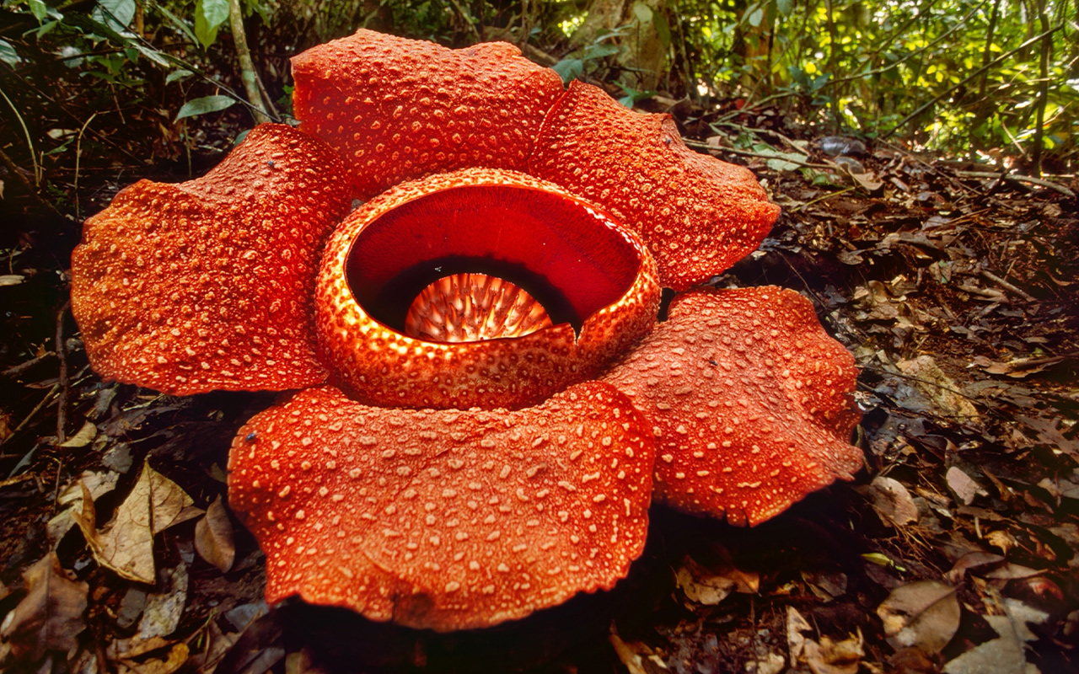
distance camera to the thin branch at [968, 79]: 1.26 m.
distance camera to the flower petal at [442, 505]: 0.49 m.
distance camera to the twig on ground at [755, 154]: 1.24 m.
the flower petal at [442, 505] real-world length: 0.33 m.
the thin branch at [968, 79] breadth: 0.01 m.
